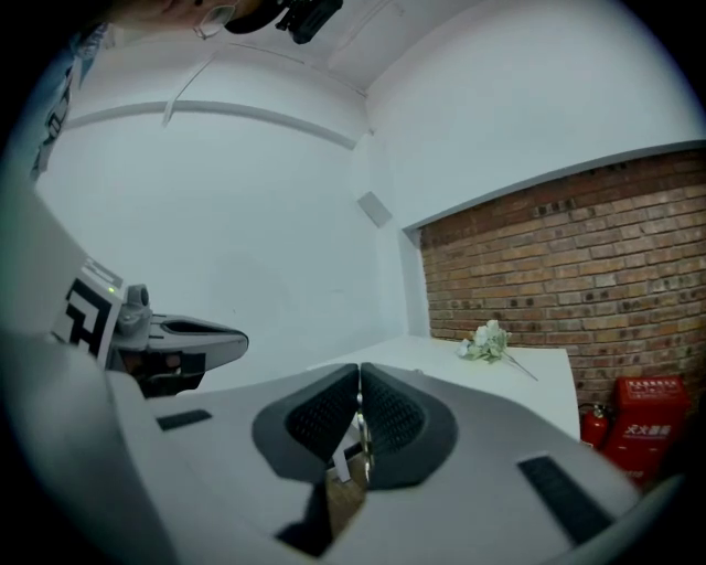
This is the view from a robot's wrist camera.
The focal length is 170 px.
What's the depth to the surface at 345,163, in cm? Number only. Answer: 102.6
